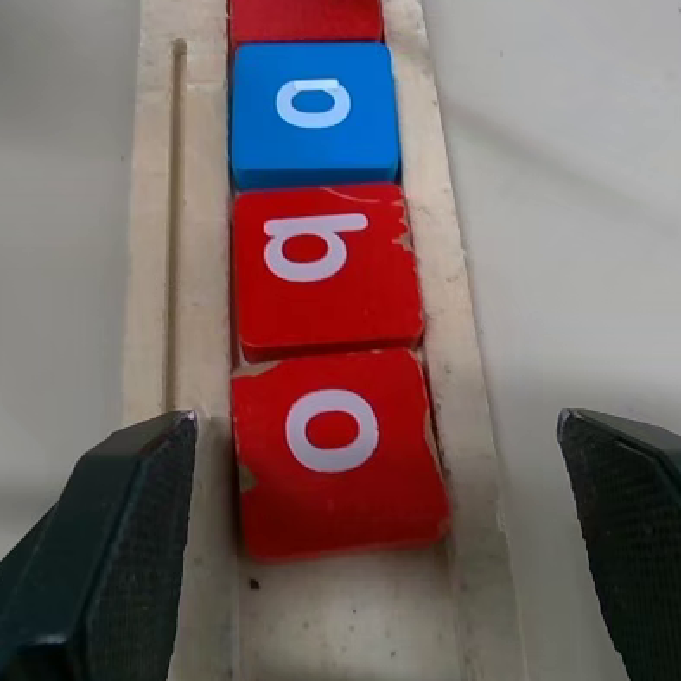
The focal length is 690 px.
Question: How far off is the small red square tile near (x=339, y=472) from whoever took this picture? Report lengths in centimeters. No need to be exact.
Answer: about 10 centimetres

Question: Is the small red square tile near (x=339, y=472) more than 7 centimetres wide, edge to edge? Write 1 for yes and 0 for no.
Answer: 0

